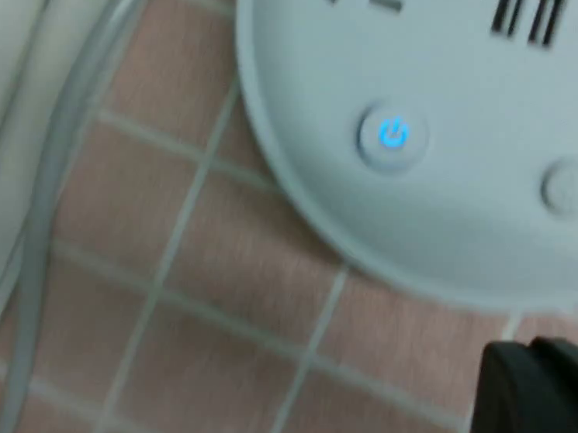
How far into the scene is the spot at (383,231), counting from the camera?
~17.2 centimetres.

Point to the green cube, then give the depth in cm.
Not found.

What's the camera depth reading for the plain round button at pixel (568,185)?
~16.7 centimetres.

